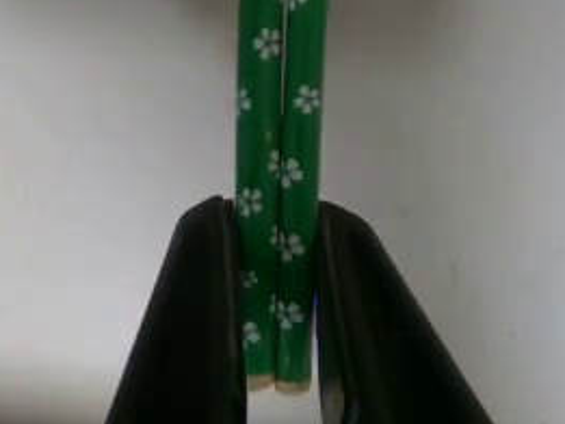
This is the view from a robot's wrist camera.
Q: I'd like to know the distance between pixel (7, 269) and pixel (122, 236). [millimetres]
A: It's about 35 mm.
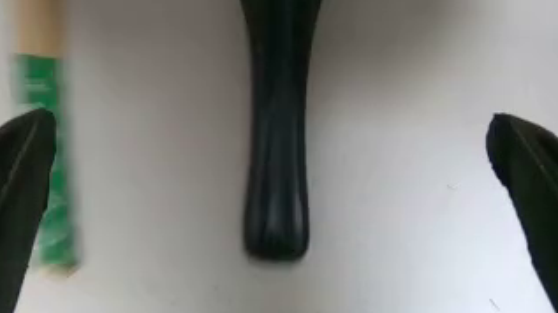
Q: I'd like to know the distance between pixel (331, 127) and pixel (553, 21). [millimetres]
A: It's about 78 mm.
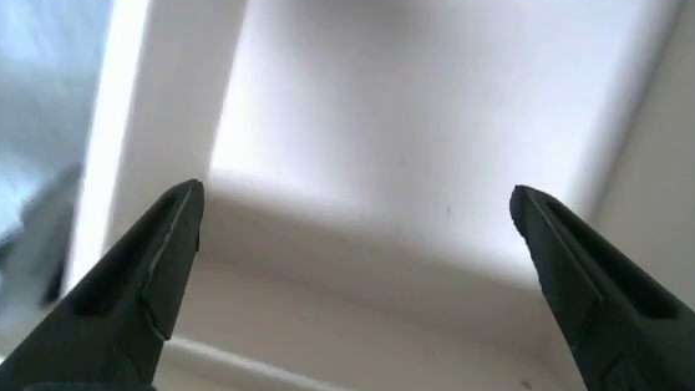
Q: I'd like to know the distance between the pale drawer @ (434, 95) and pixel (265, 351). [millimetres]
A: It's about 238 mm.
